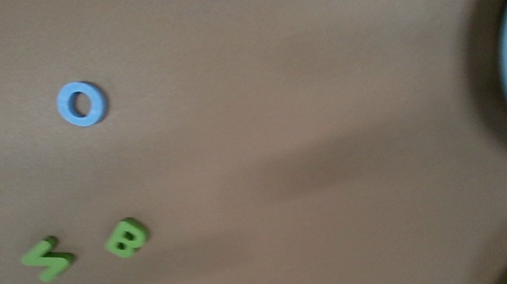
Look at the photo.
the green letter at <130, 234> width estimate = 0.027 metres
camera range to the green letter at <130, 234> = 0.295 metres
